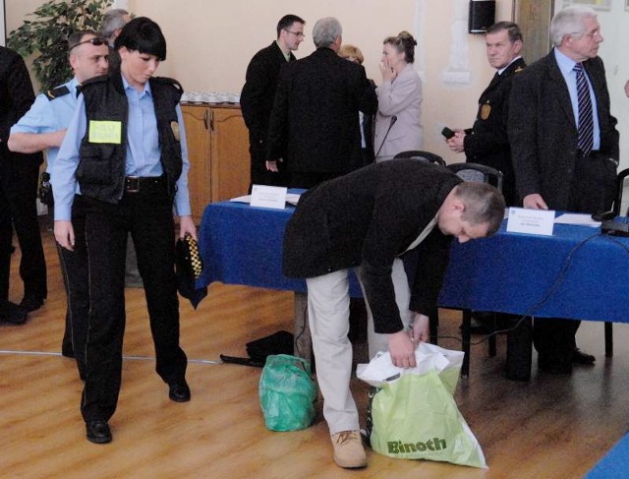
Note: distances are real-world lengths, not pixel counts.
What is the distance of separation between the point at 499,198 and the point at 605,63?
189 inches

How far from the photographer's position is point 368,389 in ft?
14.2

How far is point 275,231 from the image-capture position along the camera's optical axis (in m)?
4.21

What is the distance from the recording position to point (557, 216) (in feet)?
13.8

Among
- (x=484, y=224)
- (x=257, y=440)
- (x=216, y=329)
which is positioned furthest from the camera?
(x=216, y=329)

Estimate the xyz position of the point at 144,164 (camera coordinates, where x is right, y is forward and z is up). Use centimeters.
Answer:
(-61, 370, 27)

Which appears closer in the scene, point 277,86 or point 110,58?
point 110,58

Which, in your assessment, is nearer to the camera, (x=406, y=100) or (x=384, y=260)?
(x=384, y=260)

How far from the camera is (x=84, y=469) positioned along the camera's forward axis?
11.3 ft

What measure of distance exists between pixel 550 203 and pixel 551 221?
0.71m

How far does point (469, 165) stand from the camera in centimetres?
460

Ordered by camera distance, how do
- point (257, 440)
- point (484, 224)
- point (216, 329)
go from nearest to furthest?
point (484, 224) < point (257, 440) < point (216, 329)

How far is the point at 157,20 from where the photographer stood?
8.56 meters

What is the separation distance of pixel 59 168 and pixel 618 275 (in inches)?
79.0

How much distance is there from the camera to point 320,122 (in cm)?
573

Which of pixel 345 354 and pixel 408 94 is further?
pixel 408 94

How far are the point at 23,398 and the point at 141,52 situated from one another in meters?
1.54

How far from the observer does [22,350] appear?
15.9 feet

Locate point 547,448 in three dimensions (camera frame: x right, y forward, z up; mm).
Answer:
(841, 3727, -751)

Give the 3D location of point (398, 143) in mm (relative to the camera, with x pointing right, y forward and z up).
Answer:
(511, 6281, 585)

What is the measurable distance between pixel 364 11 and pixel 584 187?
3361 mm

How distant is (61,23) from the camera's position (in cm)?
795

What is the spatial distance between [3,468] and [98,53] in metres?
1.69
